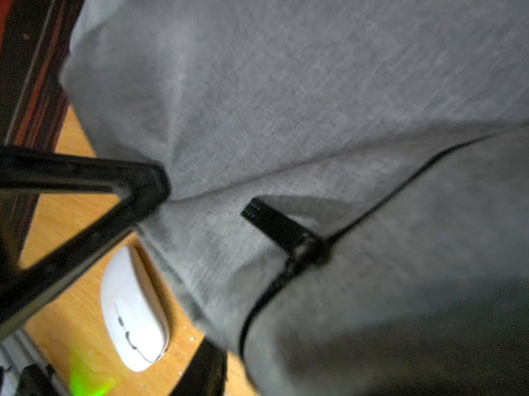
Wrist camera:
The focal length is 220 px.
* **the white mouse at (135, 318) end-to-end length (m):** 0.10
